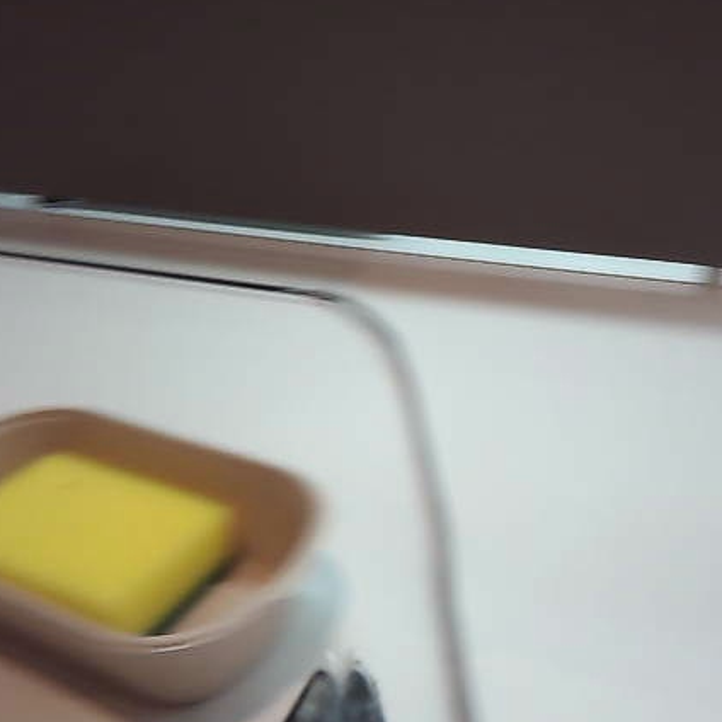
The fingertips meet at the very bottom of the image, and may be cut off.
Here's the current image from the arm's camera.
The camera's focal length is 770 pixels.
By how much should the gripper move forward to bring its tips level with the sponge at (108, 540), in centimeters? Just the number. 18.5
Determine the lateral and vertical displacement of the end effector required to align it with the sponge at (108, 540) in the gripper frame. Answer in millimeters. 114 to the left, 106 down
